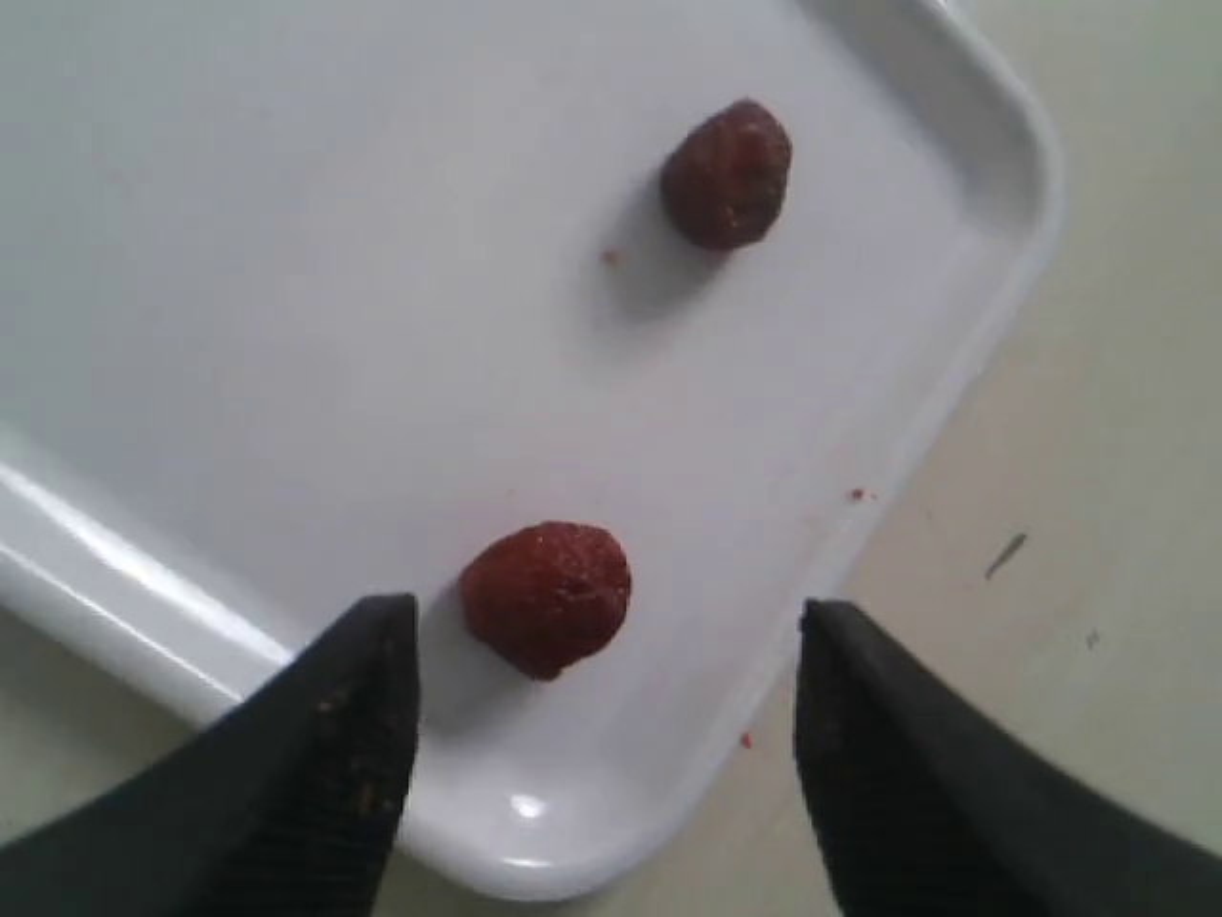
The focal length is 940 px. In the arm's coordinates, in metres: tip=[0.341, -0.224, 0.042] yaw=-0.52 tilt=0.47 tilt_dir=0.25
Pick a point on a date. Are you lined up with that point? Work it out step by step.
Date: at (545, 598)
Where the gripper would land: (543, 603)
Offset right in the picture ≈ 0.000 m
Offset up in the picture ≈ 0.000 m
Picture right, in the arm's axes = (cos(yaw), sin(yaw)) = (cos(-0.52), sin(-0.52)) = (0.868, -0.497)
Picture up, in the arm's axes = (-sin(yaw), cos(yaw)) = (0.497, 0.868)
Move = offset right · picture right + offset up · picture up = 0.000 · (0.868, -0.497) + 0.000 · (0.497, 0.868) = (0.000, 0.000) m
Goal = tip + move = (0.341, -0.224) + (0.000, 0.000) = (0.341, -0.224) m
Length of the move = √(0.000² + 0.000²) = 0.000 m
Lined up (within 0.02 m)? 0.000 < 0.02, so yes
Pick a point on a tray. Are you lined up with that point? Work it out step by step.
Tray: at (115, 575)
Where the gripper would land: (543, 603)
Offset right in the picture ≈ -0.064 m
Offset up in the picture ≈ 0.005 m
Picture right, in the arm's axes = (cos(yaw), sin(yaw)) = (cos(-0.52), sin(-0.52)) = (0.868, -0.497)
Picture up, in the arm's axes = (-sin(yaw), cos(yaw)) = (0.497, 0.868)
Move = offset right · picture right + offset up · picture up = -0.064 · (0.868, -0.497) + 0.005 · (0.497, 0.868) = (-0.053, 0.036) m
Goal = tip + move = (0.341, -0.224) + (-0.053, 0.036) = (0.288, -0.188) m
Length of the move = √((-0.053)² + 0.036²) = 0.064 m
Lined up (within 0.02 m)? 0.064 ≥ 0.02, so no
